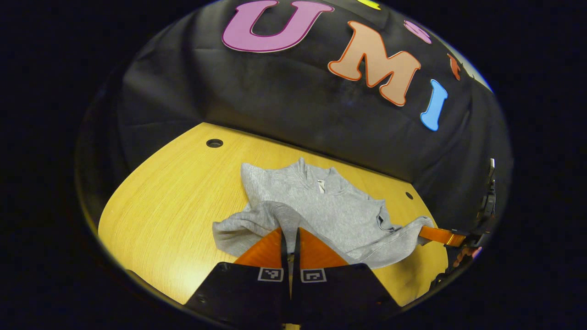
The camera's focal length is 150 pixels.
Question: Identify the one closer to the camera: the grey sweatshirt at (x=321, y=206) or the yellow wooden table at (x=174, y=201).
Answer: the yellow wooden table

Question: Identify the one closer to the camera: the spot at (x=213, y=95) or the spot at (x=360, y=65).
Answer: the spot at (x=360, y=65)

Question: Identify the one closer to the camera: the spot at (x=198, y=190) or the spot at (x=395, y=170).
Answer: the spot at (x=198, y=190)

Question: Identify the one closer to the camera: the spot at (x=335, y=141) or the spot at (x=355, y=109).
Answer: the spot at (x=355, y=109)

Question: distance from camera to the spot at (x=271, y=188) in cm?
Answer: about 28.7 cm

